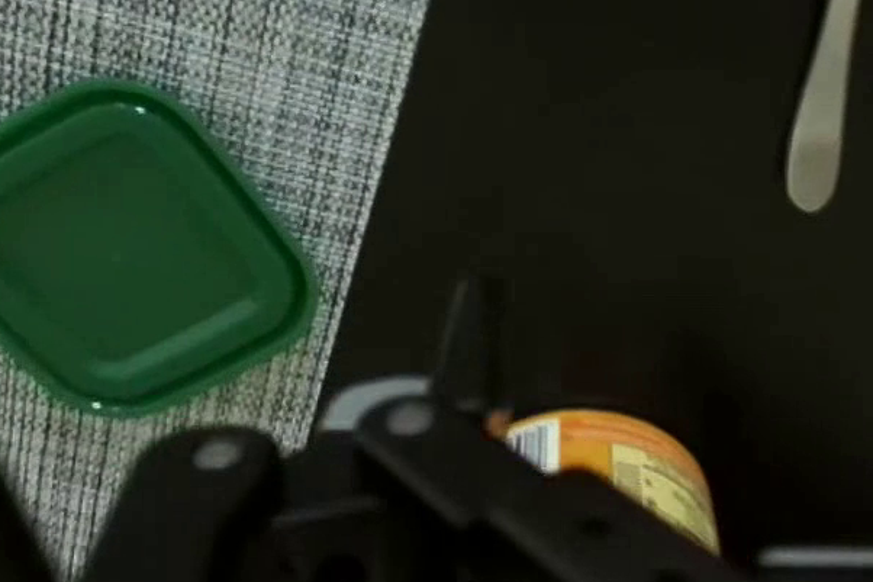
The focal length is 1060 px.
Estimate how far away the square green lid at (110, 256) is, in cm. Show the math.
Physical size ≈ 9.0 cm
Edge pixels: (5, 120), (210, 386)
Apparent size = √((210 - 5)² + (386 - 120)²) = 336 px
Depth = focal length × physical size / apparent size = 1060 × 9.0 / 336 = 28.4 cm
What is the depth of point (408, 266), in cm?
29.6
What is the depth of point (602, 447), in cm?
30.4
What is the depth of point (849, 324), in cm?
30.8
